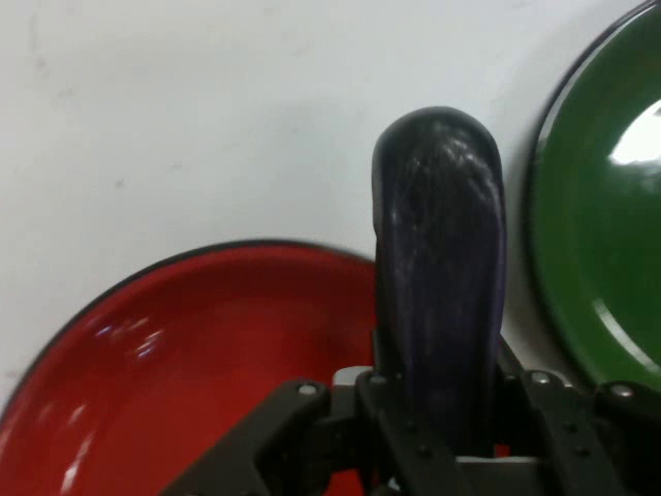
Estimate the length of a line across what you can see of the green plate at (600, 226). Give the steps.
Physical span: about 14.3 cm
Opposite edges: (592, 45), (592, 381)
Span in pixels = 381 - 45 = 336 px
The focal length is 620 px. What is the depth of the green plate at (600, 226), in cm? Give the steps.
Distance = focal length * physical span / span in pixels = 620 * 14.3 / 336 = 26.4 cm
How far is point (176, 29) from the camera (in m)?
0.332
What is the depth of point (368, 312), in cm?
27.8
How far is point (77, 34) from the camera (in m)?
0.337
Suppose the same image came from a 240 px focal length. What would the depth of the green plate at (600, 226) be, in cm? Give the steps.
Distance = focal length * physical span / span in pixels = 240 * 14.3 / 336 = 10.2 cm
